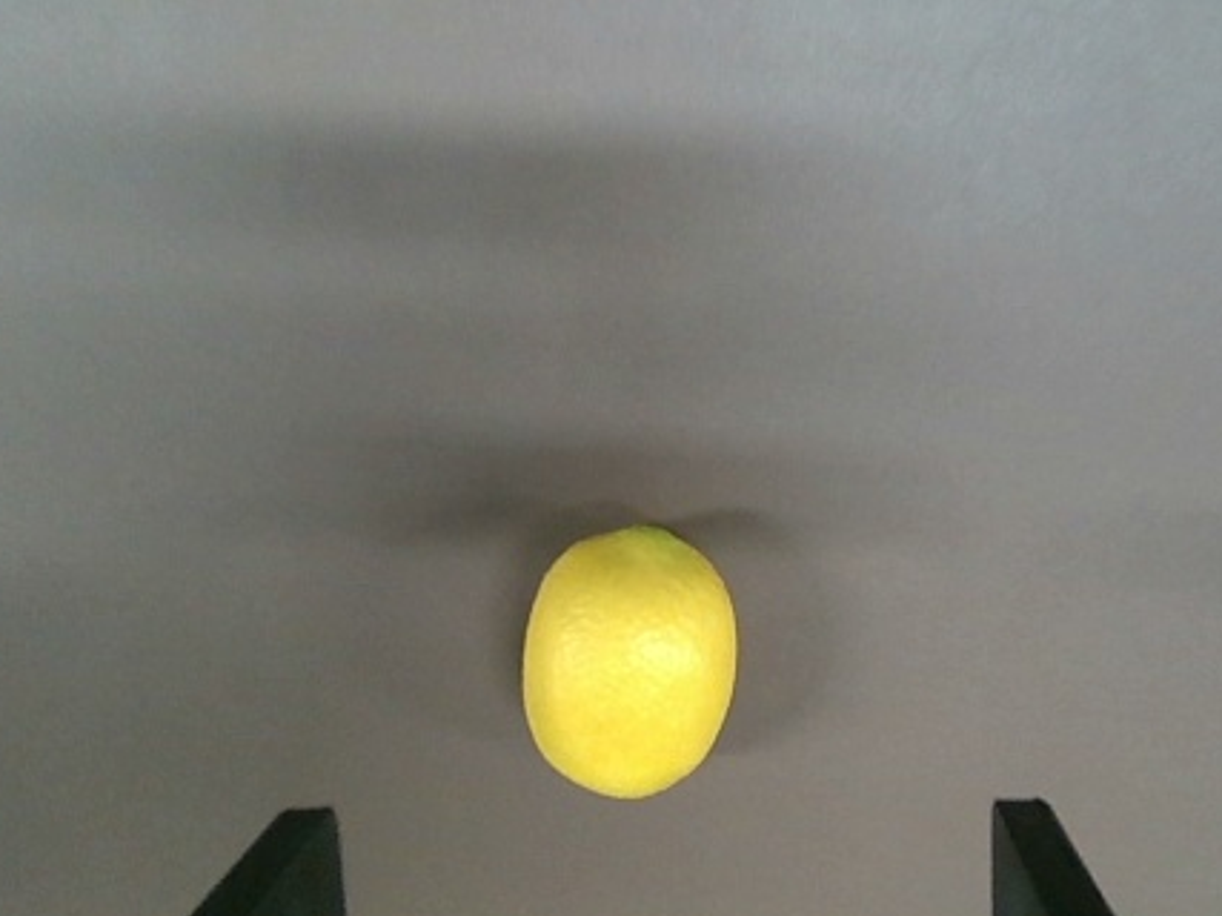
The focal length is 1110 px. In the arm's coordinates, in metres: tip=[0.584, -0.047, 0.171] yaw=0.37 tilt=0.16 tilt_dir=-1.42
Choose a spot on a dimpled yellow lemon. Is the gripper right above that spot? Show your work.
Dimpled yellow lemon: pixel (631, 631)
Spot straight below the gripper: (719, 464)
Error right in the picture ~ -0.021 m
Error up in the picture ~ -0.026 m
Picture right, in the arm's axes = (cos(yaw), sin(yaw)) = (cos(0.37), sin(0.37)) = (0.932, 0.362)
Picture up, in the arm's axes = (-sin(yaw), cos(yaw)) = (-0.362, 0.932)
Move = error right * picture right + error up * picture up = -0.021 * (0.932, 0.362) + (-0.026) * (-0.362, 0.932) = (-0.010, -0.032) m
Target = tip + move = (0.584, -0.047) + (-0.010, -0.032) = (0.574, -0.079) m
Distance to move = sqrt((-0.010)**2 + (-0.032)**2) = 0.034 m
Lined up (within 0.02 m)? 0.034 >= 0.02, so no
